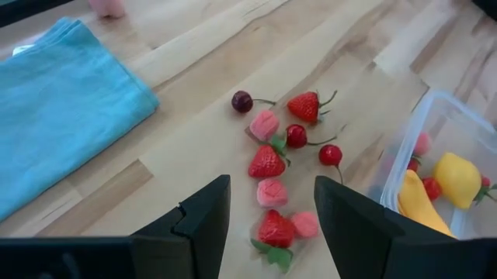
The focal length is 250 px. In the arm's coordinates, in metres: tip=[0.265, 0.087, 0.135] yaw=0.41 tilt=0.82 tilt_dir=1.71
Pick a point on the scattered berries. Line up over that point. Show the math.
Scattered berries: at (268, 163)
Spot straight below the gripper: (220, 225)
Offset right in the picture ≈ 0.037 m
Offset up in the picture ≈ 0.053 m
Picture right, in the arm's axes = (cos(yaw), sin(yaw)) = (cos(0.41), sin(0.41)) = (0.917, 0.399)
Picture up, in the arm's axes = (-sin(yaw), cos(yaw)) = (-0.399, 0.917)
Move = offset right × picture right + offset up × picture up = 0.037 × (0.917, 0.399) + 0.053 × (-0.399, 0.917) = (0.013, 0.063) m
New position = tip + move = (0.265, 0.087) + (0.013, 0.063) = (0.278, 0.150) m
Distance to move = √(0.013² + 0.063²) = 0.064 m
Lined up before the move (within 0.02 m)? 0.064 ≥ 0.02, so no
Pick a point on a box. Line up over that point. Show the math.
Box: at (435, 170)
Spot straight below the gripper: (220, 225)
Offset right in the picture ≈ 0.245 m
Offset up in the picture ≈ 0.066 m
Picture right, in the arm's axes = (cos(yaw), sin(yaw)) = (cos(0.41), sin(0.41)) = (0.917, 0.399)
Picture up, in the arm's axes = (-sin(yaw), cos(yaw)) = (-0.399, 0.917)
Move = offset right × picture right + offset up × picture up = 0.245 × (0.917, 0.399) + 0.066 × (-0.399, 0.917) = (0.198, 0.158) m
New position = tip + move = (0.265, 0.087) + (0.198, 0.158) = (0.463, 0.245) m
Distance to move = √(0.198² + 0.158²) = 0.253 m
Lined up before the move (within 0.02 m)? 0.253 ≥ 0.02, so no
